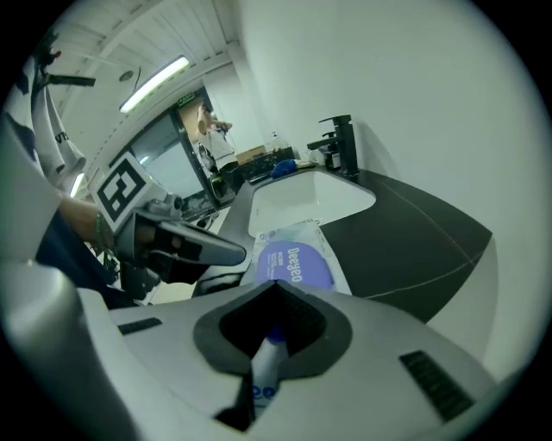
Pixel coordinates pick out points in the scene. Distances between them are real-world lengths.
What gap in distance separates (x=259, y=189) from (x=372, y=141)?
467mm

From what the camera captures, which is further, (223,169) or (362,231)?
(223,169)

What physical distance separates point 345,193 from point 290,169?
0.337 metres

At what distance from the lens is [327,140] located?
0.332 meters

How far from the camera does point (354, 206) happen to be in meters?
0.305

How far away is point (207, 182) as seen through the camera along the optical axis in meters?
2.678

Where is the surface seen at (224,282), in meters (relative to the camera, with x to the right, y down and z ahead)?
(-0.077, 0.094, 0.176)

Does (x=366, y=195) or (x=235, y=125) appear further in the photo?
(x=235, y=125)

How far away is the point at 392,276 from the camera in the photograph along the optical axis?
0.105 m

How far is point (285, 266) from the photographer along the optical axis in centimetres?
13.3

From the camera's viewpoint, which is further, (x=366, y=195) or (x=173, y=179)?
(x=173, y=179)

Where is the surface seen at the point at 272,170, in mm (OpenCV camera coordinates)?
(-39, -446, 1124)

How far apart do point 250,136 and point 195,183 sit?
5.434 ft

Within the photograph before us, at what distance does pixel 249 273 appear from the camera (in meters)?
0.146

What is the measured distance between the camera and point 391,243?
13.7cm

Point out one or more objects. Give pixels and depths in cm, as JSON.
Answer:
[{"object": "pack", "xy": [293, 255], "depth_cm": 14.2}]

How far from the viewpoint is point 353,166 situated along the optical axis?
0.367 metres

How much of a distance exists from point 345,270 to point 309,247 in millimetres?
51
